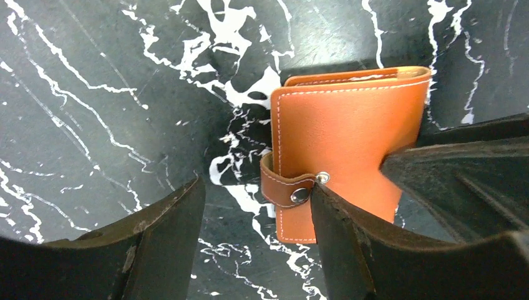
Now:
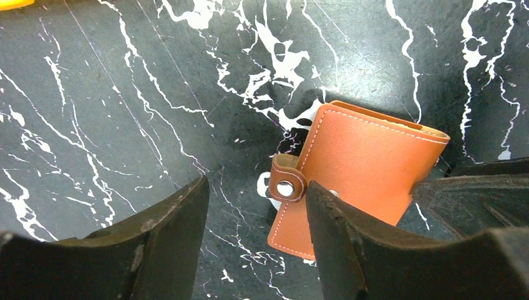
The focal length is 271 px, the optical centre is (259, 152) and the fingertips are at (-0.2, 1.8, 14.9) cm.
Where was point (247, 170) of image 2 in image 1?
[195, 157]
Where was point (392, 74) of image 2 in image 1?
[352, 33]
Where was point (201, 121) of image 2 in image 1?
[131, 103]
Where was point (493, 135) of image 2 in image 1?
[457, 98]
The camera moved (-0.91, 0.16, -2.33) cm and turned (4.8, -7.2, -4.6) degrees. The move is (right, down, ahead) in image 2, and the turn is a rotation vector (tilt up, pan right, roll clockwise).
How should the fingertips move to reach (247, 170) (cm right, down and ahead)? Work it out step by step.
In image 1: (195, 157)
Lens distortion: small
Without the rotation = (195, 157) rotated by (-4.8, 7.2, 4.6) degrees = (229, 176)
Disparity in x = 229 - 247 = -18 px
Pixels from centre = 229 - 259 = -30 px
Depth = (focal length × move right - pixels from centre × move ahead) / disparity = (271 × (-0.91) - (-30) × (-2.33)) / (-18) = (-246.61 - 69.9) / (-18) = -316.51 / (-18) = 17.6 cm
Right of the camera = (x - centre x) × depth / focal length = (247 - 259) × 17.6 / 271 = -0.8 cm
Down from the camera = (y - centre y) × depth / focal length = (170 - 152) × 17.6 / 271 = 1.2 cm
From the fingertips = (right, down, depth) - fingertips = (-0.8, 1.2, 17.6) - (-0.2, 1.8, 14.9) = (-0.6, -0.6, 2.7) cm
Between the fingers? no
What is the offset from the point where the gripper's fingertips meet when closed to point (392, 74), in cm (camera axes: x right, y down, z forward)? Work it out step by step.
In image 1: (352, 33)
Lens distortion: small
Without the rotation = (352, 33) rotated by (-4.8, 7.2, 4.6) degrees = (397, 63)
Disparity in y = 63 - 74 = -11 px
Pixels from centre = 63 - 152 = -89 px
Depth = (focal length × move down - pixels from centre × move ahead) / disparity = (271 × 0.16 - (-89) × (-2.33)) / (-11) = (43.36 - 207.37) / (-11) = -164.01 / (-11) = 14.9 cm
Right of the camera = (x - centre x) × depth / focal length = (392 - 259) × 14.9 / 271 = 7.3 cm
Down from the camera = (y - centre y) × depth / focal length = (74 - 152) × 14.9 / 271 = -4.3 cm
From the fingertips = (right, down, depth) - fingertips = (7.3, -4.3, 14.9) - (-0.2, 1.8, 14.9) = (7.5, -6.1, 0.0) cm
Between the fingers? no
